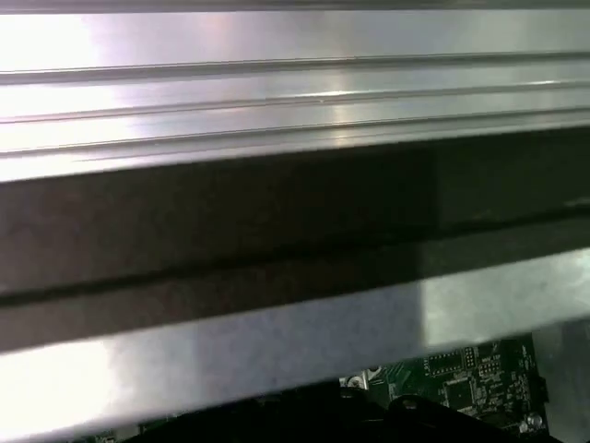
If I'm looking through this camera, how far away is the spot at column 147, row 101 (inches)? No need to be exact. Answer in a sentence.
In camera coordinates, the spot at column 147, row 101 has a depth of 8 in.
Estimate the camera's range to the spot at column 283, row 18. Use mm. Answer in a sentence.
Seen from the camera, the spot at column 283, row 18 lies at a depth of 211 mm.
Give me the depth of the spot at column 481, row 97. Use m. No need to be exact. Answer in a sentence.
From the lens, the spot at column 481, row 97 is about 0.23 m away.
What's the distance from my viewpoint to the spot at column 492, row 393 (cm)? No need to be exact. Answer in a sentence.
In camera coordinates, the spot at column 492, row 393 has a depth of 20 cm.
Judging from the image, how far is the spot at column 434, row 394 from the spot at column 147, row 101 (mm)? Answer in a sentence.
The segment joining the spot at column 434, row 394 and the spot at column 147, row 101 has a length of 216 mm.
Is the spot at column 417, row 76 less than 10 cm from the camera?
nope
